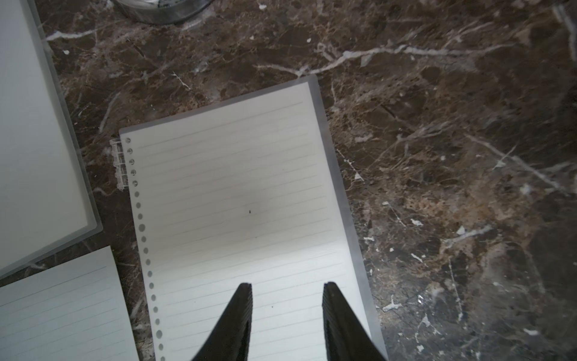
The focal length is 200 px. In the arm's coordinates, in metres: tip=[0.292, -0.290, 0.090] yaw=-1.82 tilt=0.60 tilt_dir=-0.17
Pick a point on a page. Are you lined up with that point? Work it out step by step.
Page: pixel (63, 309)
Spot straight below the gripper: (291, 255)
Error right in the picture ≈ -0.208 m
Error up in the picture ≈ -0.047 m
Picture right, in the arm's axes = (cos(yaw), sin(yaw)) = (cos(-1.82), sin(-1.82)) = (-0.247, -0.969)
Picture up, in the arm's axes = (-sin(yaw), cos(yaw)) = (0.969, -0.247)
Move = error right × picture right + error up × picture up = -0.208 × (-0.247, -0.969) + (-0.047) × (0.969, -0.247) = (0.006, 0.213) m
Goal = tip + move = (0.292, -0.290) + (0.006, 0.213) = (0.298, -0.077) m
Distance to move = √(0.006² + 0.213²) = 0.213 m
Lined up (within 0.02 m)? 0.213 ≥ 0.02, so no
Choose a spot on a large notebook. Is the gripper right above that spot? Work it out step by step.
Large notebook: pixel (229, 172)
Spot straight below the gripper: (291, 255)
Error right in the picture ≈ -0.056 m
Error up in the picture ≈ 0.068 m
Picture right, in the arm's axes = (cos(yaw), sin(yaw)) = (cos(-1.82), sin(-1.82)) = (-0.247, -0.969)
Picture up, in the arm's axes = (-sin(yaw), cos(yaw)) = (0.969, -0.247)
Move = error right × picture right + error up × picture up = -0.056 × (-0.247, -0.969) + 0.068 × (0.969, -0.247) = (0.080, 0.037) m
Goal = tip + move = (0.292, -0.290) + (0.080, 0.037) = (0.372, -0.253) m
Distance to move = √(0.080² + 0.037²) = 0.088 m
Lined up (within 0.02 m)? 0.088 ≥ 0.02, so no
